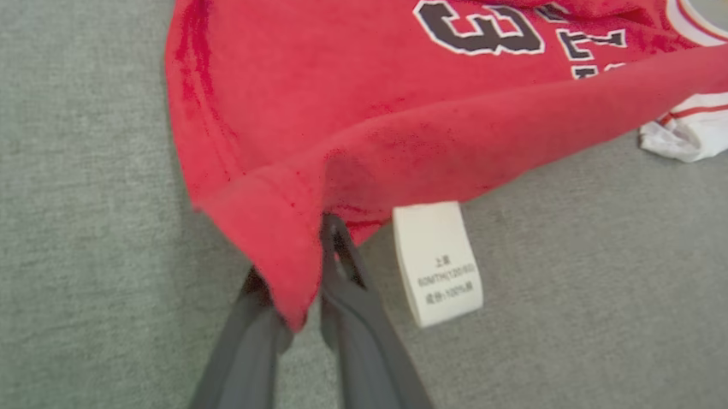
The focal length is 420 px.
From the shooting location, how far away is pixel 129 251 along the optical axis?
115 mm

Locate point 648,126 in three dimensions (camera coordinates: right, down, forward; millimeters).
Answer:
(148, -42, 240)

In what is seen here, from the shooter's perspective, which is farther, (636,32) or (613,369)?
(636,32)

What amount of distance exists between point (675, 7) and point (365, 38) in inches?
9.60

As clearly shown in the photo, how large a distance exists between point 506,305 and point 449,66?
10.9 centimetres

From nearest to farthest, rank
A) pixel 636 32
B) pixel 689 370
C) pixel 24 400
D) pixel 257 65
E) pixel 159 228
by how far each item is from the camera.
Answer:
pixel 24 400 < pixel 159 228 < pixel 257 65 < pixel 689 370 < pixel 636 32

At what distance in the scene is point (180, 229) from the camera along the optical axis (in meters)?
0.123

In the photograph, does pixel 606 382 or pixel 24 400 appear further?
pixel 606 382

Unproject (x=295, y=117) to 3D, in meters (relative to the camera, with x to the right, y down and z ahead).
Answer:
(-0.025, -0.031, 0.150)

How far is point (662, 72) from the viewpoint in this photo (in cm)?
21.3

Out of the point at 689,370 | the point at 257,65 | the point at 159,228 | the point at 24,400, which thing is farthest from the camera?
the point at 689,370

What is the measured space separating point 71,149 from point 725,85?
342 mm

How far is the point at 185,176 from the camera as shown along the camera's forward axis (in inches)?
4.97

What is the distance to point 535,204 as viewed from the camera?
187 millimetres

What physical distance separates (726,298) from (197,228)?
24.0cm

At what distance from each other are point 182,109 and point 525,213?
0.140 meters

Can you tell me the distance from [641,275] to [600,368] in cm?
5.0

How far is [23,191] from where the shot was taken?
109mm

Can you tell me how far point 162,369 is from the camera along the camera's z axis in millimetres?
107

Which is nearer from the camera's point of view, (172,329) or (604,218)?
(172,329)

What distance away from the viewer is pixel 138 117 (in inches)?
5.20

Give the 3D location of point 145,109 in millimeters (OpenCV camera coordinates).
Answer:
(-75, -32, 134)

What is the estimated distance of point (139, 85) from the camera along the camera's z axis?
5.42 inches
